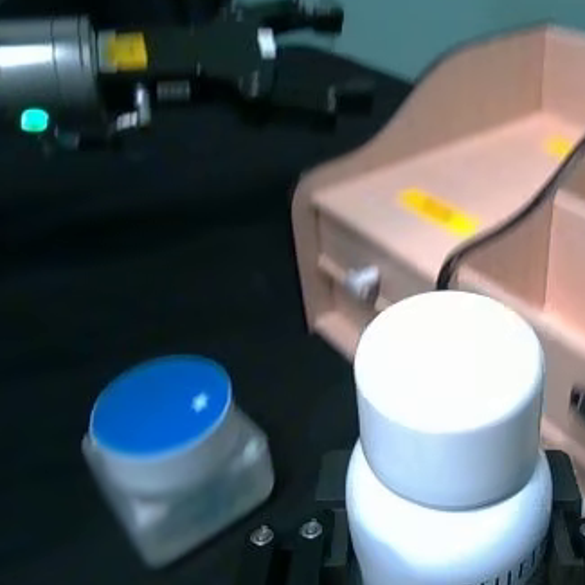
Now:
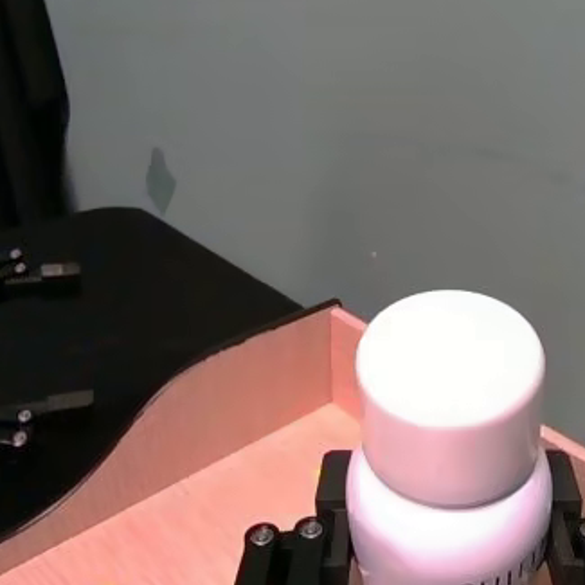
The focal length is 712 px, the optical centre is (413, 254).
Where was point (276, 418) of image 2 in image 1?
[502, 116]
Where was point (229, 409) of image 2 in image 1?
[474, 98]
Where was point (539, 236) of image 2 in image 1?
out of view
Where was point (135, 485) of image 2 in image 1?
[414, 142]
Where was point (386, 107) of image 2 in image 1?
out of view
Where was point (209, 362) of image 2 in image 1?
[465, 54]
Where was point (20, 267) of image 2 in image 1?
[301, 8]
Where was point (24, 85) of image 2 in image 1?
out of view
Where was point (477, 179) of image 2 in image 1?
out of view
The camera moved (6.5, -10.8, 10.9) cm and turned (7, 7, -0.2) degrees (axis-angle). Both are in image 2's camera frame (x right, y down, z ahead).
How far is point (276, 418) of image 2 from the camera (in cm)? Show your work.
In image 1: (502, 116)
Lens distortion: small
Corrected for the turn = (502, 116) rotated by (-7, -7, 0.2) degrees = (414, 206)
Parallax in y = 206 - 418 = -212 px
Pixels from centre = 206 - 254 = -48 px
Depth = (focal length * move down - pixels from centre * move ahead) / parallax = (712 * (-10.8) - (-48) * 10.9) / (-212) = (-7689.6 - (-523.2)) / (-212) = -7166.4 / (-212) = 33.8 cm
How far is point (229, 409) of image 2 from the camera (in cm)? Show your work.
In image 1: (474, 98)
Lens distortion: small
Corrected for the turn = (474, 98) rotated by (-7, -7, 0.2) degrees = (387, 188)
Parallax in y = 188 - 409 = -221 px
Pixels from centre = 188 - 254 = -66 px
Depth = (focal length * move down - pixels from centre * move ahead) / parallax = (712 * (-10.8) - (-66) * 10.9) / (-221) = (-7689.6 - (-719.4)) / (-221) = -6970.2 / (-221) = 31.5 cm
